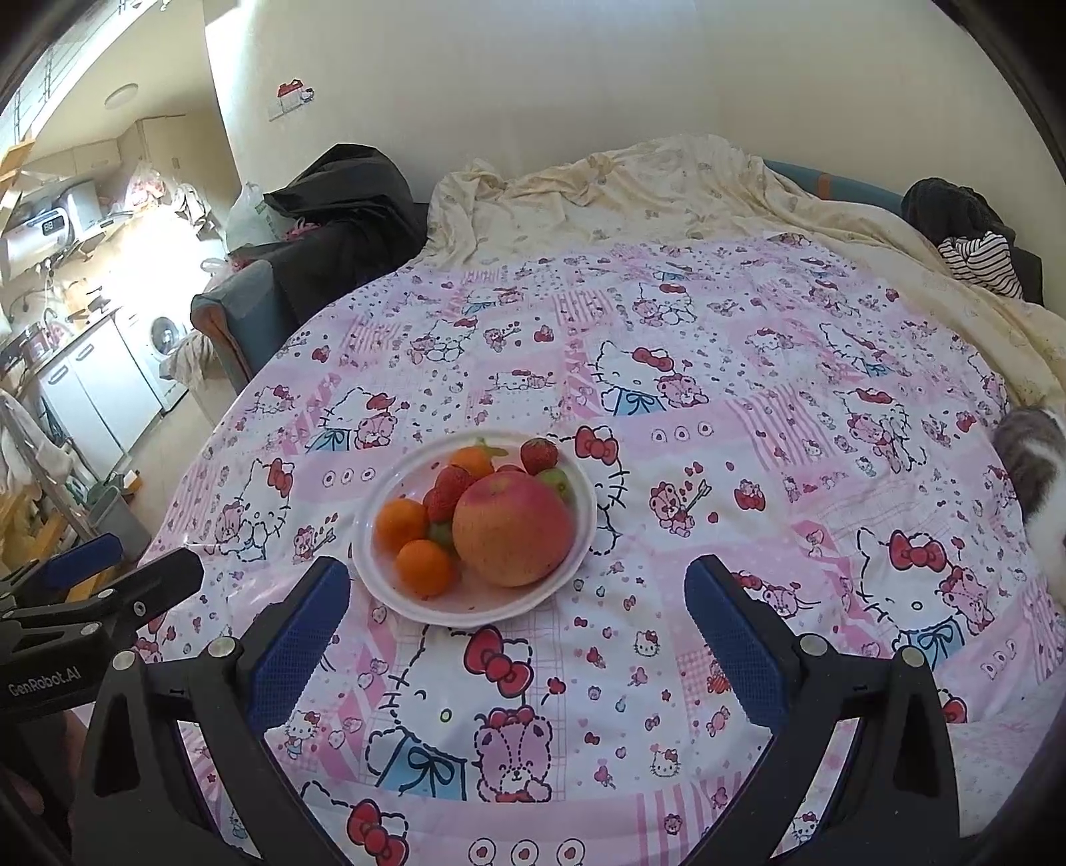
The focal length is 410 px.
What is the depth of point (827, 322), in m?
0.448
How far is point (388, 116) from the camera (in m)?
1.170
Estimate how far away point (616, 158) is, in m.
1.173
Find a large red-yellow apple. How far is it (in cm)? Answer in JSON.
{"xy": [514, 529], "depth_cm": 25.5}
